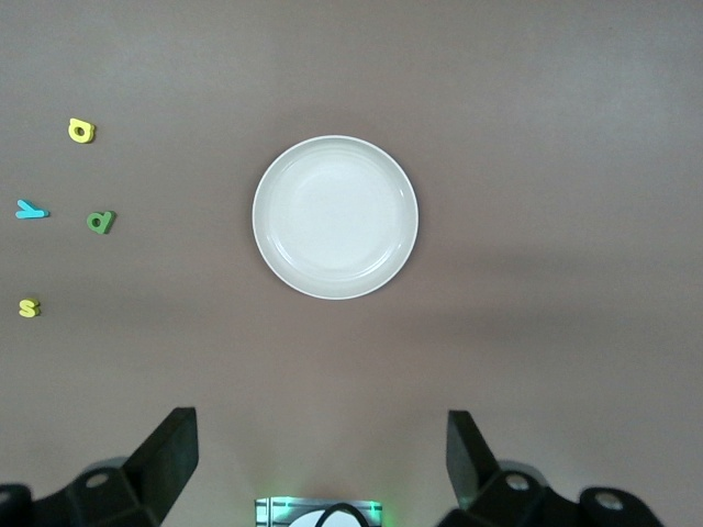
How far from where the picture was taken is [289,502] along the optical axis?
0.651m

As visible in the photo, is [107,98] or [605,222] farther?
[605,222]

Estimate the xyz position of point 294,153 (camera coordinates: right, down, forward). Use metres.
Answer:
(-0.069, -0.130, 0.495)

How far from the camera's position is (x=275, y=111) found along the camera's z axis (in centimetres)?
49.7

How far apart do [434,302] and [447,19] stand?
33.7 centimetres

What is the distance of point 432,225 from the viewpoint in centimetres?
53.5

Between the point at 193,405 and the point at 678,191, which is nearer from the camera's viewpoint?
the point at 678,191

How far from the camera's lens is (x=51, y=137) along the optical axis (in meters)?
0.502

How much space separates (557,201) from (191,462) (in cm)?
51.4

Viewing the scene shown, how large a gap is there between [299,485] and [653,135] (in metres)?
0.677

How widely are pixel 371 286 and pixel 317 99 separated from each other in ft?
0.766

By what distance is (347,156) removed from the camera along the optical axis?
19.81 inches

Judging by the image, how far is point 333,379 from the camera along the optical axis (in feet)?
1.946

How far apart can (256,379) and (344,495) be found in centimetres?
23.6

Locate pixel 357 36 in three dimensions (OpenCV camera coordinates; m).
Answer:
(0.004, -0.257, 0.476)

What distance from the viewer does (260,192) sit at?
50.3cm

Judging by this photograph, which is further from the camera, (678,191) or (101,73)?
(678,191)

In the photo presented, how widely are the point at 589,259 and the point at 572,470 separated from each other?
329mm

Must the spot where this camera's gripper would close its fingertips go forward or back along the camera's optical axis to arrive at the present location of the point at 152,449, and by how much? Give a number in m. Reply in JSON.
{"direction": "back", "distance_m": 0.044}

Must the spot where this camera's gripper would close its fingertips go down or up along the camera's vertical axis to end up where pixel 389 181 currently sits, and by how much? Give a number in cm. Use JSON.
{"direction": "up", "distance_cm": 16.0}

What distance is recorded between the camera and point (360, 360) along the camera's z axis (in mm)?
585

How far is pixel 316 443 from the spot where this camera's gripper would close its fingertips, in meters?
0.502

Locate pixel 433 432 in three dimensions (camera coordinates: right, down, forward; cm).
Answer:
(11.5, 24.3, 61.7)

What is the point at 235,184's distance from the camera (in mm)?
520

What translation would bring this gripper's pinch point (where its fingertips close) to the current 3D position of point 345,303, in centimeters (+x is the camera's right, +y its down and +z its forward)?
(-0.1, -0.9, 39.9)
